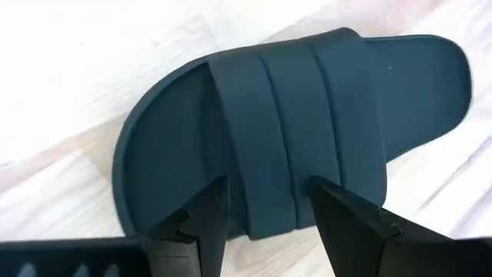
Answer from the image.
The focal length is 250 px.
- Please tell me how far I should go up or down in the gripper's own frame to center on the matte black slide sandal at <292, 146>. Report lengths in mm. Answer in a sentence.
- The up/down offset of the matte black slide sandal at <292, 146> from the tool axis, in the gripper frame, is 15 mm up.
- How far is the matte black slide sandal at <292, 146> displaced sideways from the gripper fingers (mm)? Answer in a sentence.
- Laterally, the matte black slide sandal at <292, 146> lies away from the gripper tips by 10 mm right.
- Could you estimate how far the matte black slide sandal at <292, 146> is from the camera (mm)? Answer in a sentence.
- Along the camera's viewing axis, the matte black slide sandal at <292, 146> is 111 mm out.
